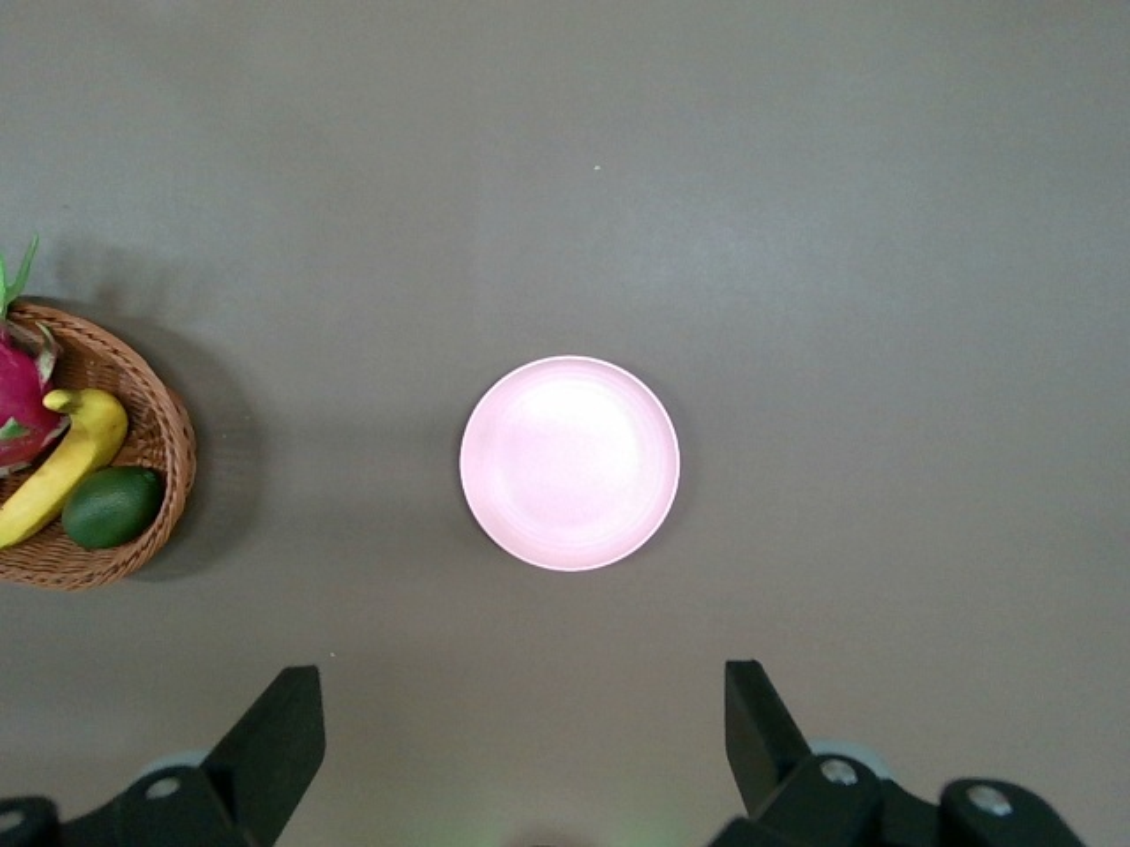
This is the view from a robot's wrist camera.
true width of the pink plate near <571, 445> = 19.6 cm.
